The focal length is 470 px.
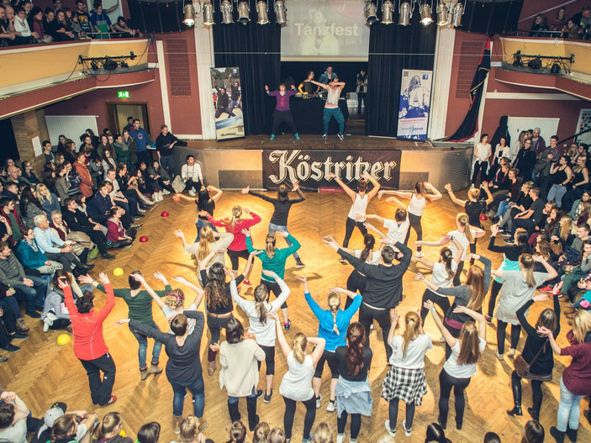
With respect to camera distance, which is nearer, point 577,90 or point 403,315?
point 403,315

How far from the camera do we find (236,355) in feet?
13.0

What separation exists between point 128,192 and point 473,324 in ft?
23.8

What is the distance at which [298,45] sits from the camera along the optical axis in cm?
1152

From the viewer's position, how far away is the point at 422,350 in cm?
399

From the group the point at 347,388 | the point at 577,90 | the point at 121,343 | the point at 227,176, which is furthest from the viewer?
the point at 227,176

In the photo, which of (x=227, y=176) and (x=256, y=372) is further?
(x=227, y=176)

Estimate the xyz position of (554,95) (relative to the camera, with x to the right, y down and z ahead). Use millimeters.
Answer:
(6151, -2994, 11088)

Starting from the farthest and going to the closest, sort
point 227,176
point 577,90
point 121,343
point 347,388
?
point 227,176 > point 577,90 > point 121,343 > point 347,388

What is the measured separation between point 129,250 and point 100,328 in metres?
3.85

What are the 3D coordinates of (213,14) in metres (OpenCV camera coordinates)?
(-1.80, -4.54, 10.46)

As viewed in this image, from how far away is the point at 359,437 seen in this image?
4.57m

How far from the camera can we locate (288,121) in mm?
11455

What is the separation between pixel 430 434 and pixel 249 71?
33.0ft

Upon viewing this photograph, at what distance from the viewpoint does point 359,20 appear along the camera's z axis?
1116cm

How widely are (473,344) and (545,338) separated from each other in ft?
2.68

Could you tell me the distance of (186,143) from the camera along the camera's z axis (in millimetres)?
11261

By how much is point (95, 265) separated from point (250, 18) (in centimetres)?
683

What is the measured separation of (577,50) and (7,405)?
10454 mm

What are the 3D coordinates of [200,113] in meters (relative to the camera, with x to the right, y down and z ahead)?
(-2.39, -2.73, 12.04)

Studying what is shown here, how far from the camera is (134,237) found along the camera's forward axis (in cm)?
869

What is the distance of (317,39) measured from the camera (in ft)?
37.4
